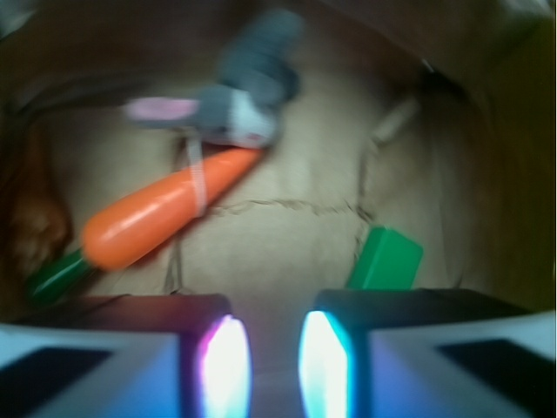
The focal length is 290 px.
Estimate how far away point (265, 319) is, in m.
0.164
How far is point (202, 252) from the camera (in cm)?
16.3
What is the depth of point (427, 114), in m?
0.178
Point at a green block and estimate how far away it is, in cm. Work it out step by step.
Pixel: (387, 265)
Edge pixels: (360, 254), (414, 277)
Apparent span = √((414 − 360)² + (277 − 254)²) = 59 px
Actual span ≈ 3.3 cm
Depth = focal length × actual span / apparent span = 290 × 3.3 / 59 = 16.2 cm
